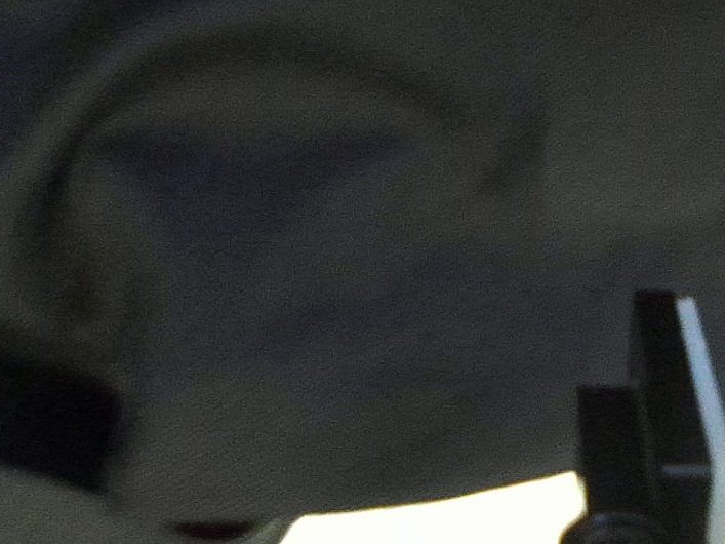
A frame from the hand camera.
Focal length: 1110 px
The spot at <605, 109> — depth? (in cm) Answer: The camera sees the spot at <605, 109> at a depth of 17.0 centimetres.
The spot at <346, 192> — depth? (in cm) Answer: The camera sees the spot at <346, 192> at a depth of 17.9 centimetres.
The spot at <512, 510> — depth? (in cm) Answer: The camera sees the spot at <512, 510> at a depth of 22.8 centimetres.
The spot at <409, 444> — depth? (in cm) Answer: The camera sees the spot at <409, 444> at a depth of 18.8 centimetres.
The spot at <404, 61> — depth? (in cm) Answer: The camera sees the spot at <404, 61> at a depth of 17.2 centimetres.
